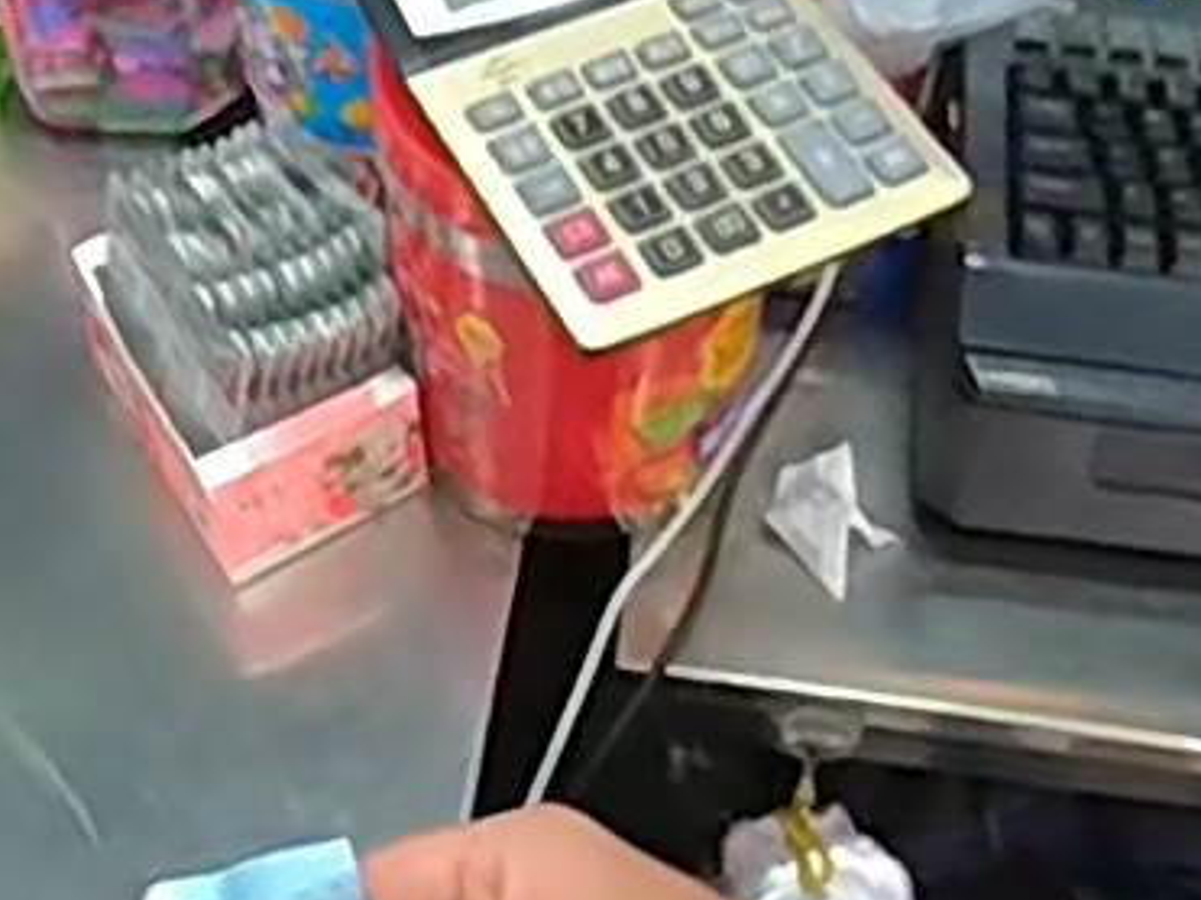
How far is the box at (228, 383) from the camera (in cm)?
73.9
